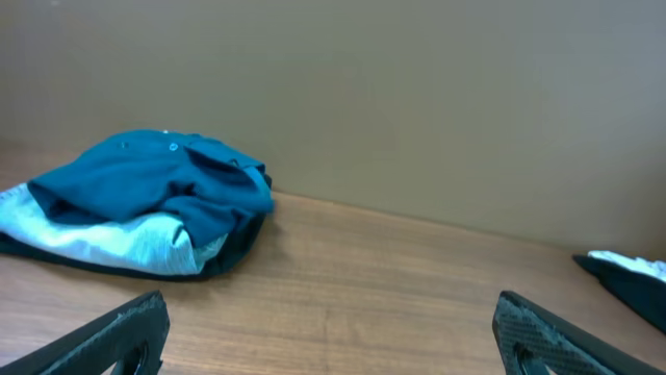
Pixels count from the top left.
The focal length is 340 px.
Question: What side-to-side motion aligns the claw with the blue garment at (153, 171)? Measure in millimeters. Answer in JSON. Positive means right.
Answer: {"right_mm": -209}

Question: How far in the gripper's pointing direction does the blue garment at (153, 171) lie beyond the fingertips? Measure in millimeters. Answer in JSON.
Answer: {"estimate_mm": 286}

